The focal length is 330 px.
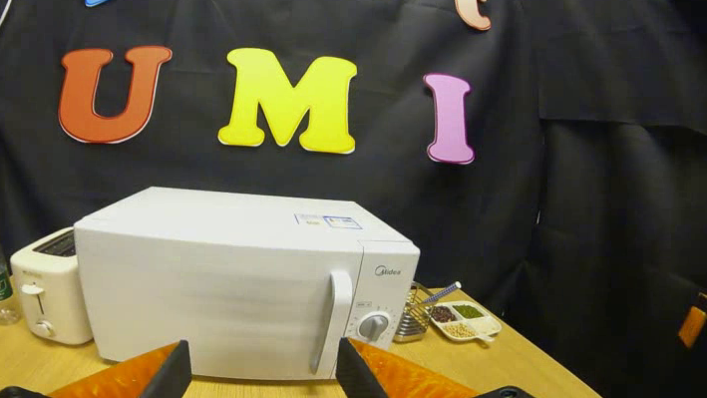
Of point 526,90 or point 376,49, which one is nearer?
point 376,49

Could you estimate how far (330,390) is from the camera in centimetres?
36.7

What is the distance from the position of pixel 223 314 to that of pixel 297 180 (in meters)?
0.502

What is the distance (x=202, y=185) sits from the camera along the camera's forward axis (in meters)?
0.687

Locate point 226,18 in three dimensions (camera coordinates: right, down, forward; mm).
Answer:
(-284, -528, 642)

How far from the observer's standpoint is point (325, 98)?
76.1 cm

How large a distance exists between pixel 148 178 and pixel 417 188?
2.239ft

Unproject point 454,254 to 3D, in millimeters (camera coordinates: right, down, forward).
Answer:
(310, 183, 917)

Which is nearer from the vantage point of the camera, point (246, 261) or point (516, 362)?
point (246, 261)

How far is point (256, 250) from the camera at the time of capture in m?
0.302

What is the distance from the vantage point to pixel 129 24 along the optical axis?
542 mm

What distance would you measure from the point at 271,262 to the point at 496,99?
0.932 m

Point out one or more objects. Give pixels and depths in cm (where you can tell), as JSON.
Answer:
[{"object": "white microwave oven", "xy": [235, 285], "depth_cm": 30.4}, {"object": "white toaster", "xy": [50, 298], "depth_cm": 25.6}, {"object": "round knob", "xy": [373, 326], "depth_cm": 35.9}, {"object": "wire holder", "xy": [411, 318]}]

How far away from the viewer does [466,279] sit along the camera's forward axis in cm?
95.3

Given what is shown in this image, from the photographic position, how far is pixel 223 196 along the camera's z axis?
1.723 feet

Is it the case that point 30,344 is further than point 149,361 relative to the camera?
Yes

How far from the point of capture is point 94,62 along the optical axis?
1.708 feet

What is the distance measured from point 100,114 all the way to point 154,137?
163mm
